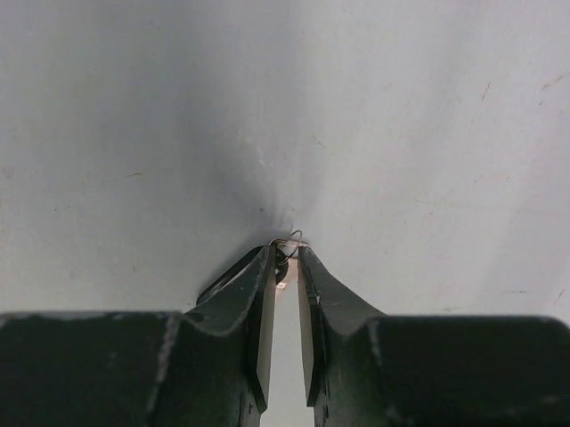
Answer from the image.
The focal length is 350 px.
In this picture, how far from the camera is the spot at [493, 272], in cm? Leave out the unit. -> 21.5
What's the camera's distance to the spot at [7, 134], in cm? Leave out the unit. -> 11.5
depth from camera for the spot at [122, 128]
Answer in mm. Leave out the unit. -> 125
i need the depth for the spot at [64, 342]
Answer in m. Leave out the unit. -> 0.033
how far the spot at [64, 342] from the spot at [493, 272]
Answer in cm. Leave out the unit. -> 23.6
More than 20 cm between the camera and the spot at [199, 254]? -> No
